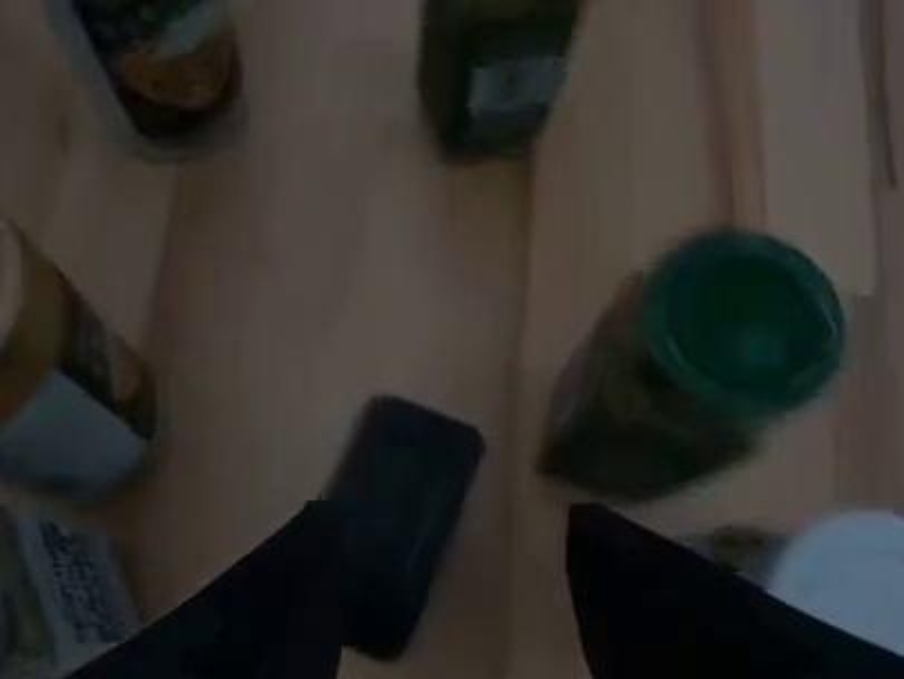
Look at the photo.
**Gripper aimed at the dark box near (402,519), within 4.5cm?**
yes

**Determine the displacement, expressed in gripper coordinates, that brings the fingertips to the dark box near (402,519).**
left: 0.9cm, down: 2.7cm, forward: 5.0cm

